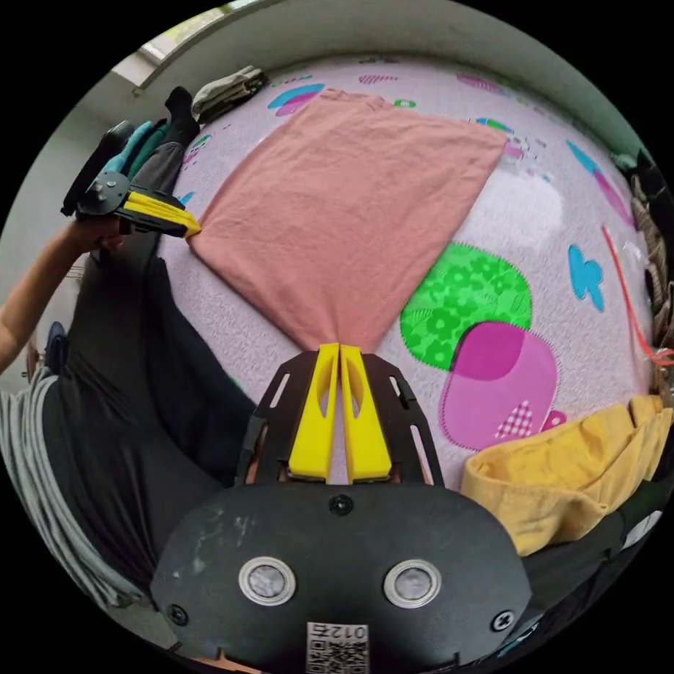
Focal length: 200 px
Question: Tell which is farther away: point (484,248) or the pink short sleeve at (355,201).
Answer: Probably the pink short sleeve at (355,201).

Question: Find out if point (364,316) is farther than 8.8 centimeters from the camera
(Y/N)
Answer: Y

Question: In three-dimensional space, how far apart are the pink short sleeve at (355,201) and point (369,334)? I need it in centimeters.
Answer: Around 16.1 centimeters.

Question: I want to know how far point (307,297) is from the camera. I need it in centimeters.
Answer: Maybe 21.9 centimeters.

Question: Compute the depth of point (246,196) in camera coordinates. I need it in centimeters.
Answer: Roughly 25.0 centimeters.

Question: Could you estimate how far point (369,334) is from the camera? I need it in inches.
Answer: 8.1 inches or so.

